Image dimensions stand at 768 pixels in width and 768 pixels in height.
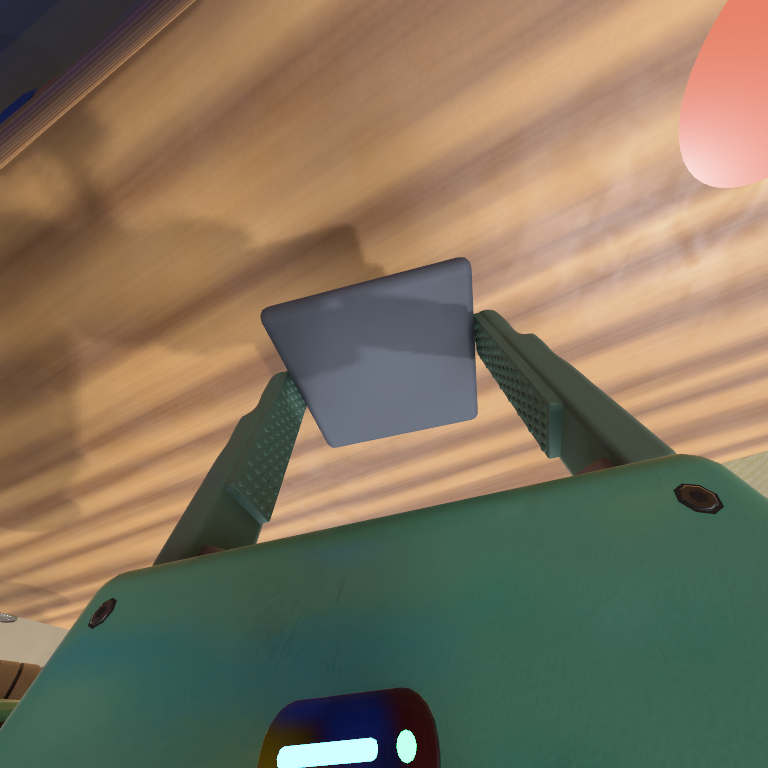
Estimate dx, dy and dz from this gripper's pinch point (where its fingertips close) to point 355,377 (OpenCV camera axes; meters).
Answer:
(-0.013, 0.009, -0.006)

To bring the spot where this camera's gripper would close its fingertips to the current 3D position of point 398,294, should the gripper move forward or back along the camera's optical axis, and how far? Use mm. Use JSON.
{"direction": "back", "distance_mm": 30}

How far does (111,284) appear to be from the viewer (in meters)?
0.18

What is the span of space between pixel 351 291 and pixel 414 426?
0.08 metres

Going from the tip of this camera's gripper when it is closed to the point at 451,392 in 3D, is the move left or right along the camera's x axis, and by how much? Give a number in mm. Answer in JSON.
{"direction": "right", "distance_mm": 36}

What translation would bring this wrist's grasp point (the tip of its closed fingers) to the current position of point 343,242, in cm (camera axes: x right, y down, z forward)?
(-2.4, -7.3, 2.5)

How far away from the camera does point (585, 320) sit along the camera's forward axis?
206 millimetres

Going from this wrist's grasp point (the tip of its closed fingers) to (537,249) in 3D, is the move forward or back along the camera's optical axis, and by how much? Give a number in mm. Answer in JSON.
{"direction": "forward", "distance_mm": 32}

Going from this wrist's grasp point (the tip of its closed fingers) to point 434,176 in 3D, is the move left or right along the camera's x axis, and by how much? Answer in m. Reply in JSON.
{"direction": "right", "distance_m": 0.028}

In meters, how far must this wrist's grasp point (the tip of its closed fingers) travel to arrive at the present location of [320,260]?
0.08

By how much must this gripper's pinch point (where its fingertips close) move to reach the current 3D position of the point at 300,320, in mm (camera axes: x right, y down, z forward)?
(-35, -15, -25)

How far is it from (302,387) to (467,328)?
0.08m

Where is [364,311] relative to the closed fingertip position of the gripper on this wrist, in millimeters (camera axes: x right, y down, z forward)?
(-8, -18, -26)

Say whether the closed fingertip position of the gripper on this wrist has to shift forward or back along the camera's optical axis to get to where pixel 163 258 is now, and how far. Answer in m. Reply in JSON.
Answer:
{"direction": "forward", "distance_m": 0.026}

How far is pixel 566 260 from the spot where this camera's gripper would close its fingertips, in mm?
140

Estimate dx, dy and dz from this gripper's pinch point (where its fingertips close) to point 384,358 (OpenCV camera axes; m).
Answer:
(0.001, 0.000, -0.012)

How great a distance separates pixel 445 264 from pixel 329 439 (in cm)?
11.1

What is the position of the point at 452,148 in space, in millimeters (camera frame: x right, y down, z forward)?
(36, -122, 147)

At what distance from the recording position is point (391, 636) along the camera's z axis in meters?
0.04

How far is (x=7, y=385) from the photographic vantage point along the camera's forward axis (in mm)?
219
